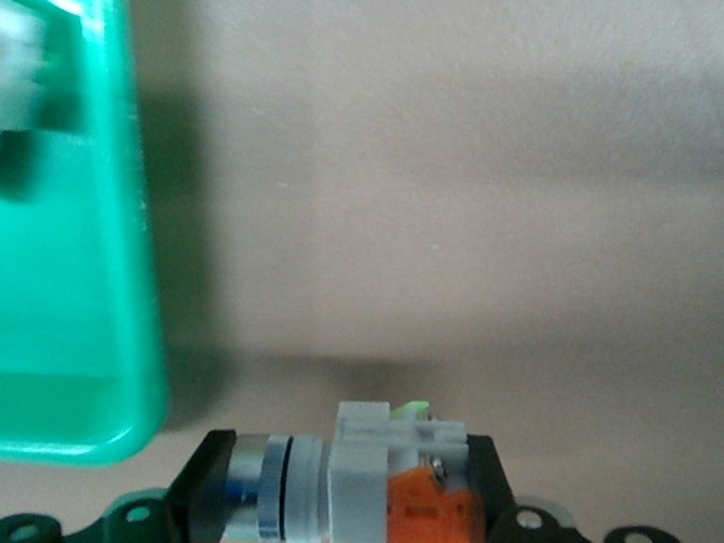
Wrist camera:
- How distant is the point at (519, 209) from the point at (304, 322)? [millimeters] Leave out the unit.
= 80
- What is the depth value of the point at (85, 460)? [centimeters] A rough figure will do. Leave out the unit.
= 19
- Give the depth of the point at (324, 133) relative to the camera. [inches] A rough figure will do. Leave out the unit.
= 7
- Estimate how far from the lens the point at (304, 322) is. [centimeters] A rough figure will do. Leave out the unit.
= 20
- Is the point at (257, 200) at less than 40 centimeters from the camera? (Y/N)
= Y
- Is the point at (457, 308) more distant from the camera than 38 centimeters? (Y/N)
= N
